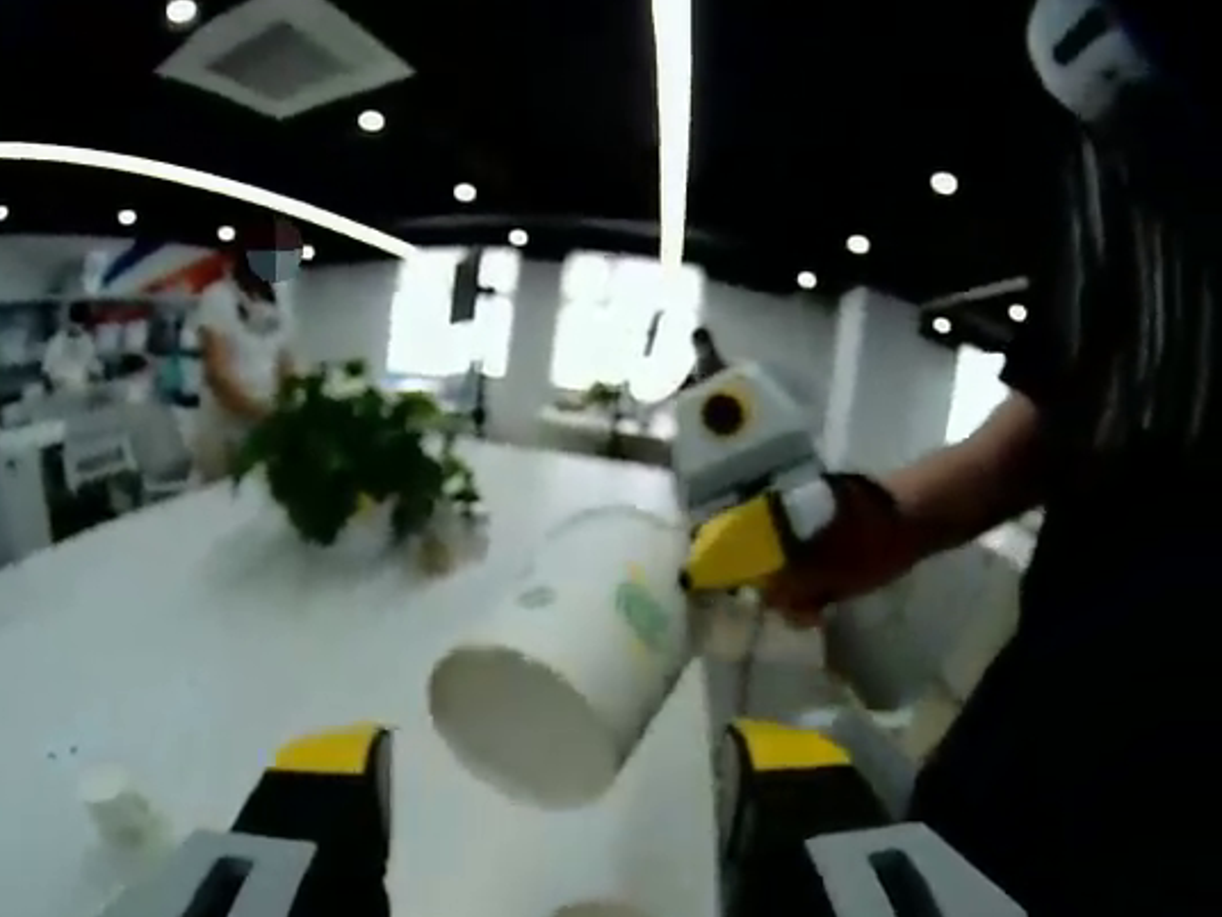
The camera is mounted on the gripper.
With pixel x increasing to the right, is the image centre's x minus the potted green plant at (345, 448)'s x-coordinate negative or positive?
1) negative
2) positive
2

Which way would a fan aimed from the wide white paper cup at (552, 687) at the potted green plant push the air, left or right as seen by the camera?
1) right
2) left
2

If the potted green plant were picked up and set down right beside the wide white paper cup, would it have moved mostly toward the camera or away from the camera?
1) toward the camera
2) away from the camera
1

